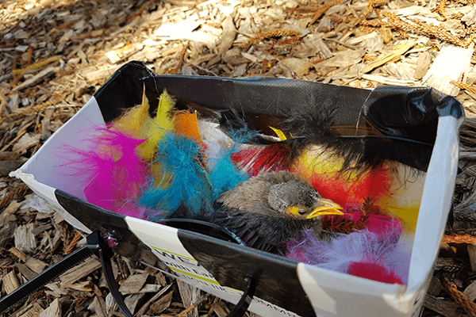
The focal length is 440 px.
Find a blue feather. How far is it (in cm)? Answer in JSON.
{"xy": [182, 177], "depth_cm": 28.6}
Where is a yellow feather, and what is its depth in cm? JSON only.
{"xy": [147, 124], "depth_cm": 31.6}
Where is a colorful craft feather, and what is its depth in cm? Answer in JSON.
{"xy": [356, 255], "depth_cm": 22.9}
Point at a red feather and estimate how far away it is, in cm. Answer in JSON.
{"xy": [352, 187], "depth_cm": 28.0}
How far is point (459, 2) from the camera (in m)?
0.389
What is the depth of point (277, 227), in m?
0.261
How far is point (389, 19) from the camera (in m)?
0.399
